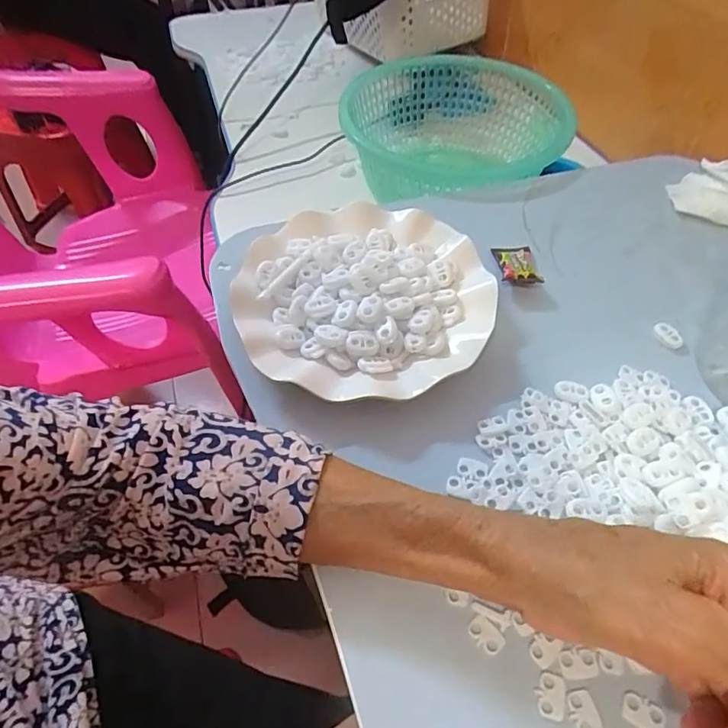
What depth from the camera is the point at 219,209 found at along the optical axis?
64.6 cm

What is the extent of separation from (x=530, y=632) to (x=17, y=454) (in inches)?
9.95

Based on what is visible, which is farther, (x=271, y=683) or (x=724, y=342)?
(x=271, y=683)

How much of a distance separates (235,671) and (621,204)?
527 mm

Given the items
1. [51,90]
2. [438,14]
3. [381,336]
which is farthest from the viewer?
[51,90]

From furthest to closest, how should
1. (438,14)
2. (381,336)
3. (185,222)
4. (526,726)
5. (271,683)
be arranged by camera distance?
(185,222)
(438,14)
(271,683)
(381,336)
(526,726)

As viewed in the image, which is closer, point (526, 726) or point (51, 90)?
point (526, 726)

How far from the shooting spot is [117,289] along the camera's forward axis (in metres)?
0.559

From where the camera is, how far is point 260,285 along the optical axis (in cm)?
37.1

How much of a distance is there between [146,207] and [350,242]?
0.837 m

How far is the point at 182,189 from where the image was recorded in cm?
106.0

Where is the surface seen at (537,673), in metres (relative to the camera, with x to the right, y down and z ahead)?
(0.083, 0.147, 0.246)

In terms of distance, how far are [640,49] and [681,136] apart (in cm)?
35.6

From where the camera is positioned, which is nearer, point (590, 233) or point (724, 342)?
point (724, 342)

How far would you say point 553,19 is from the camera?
2.426 ft

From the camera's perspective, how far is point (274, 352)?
1.112ft

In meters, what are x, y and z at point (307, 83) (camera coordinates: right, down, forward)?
(-0.088, -0.434, 0.799)

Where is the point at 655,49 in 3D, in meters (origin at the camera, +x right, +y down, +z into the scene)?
(0.443, -0.478, 0.785)

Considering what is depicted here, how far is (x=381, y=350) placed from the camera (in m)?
0.344

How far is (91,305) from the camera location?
1.840 ft

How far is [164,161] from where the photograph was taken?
105.1cm

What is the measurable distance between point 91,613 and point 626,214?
0.550 meters

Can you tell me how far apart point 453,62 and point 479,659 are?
0.609 meters
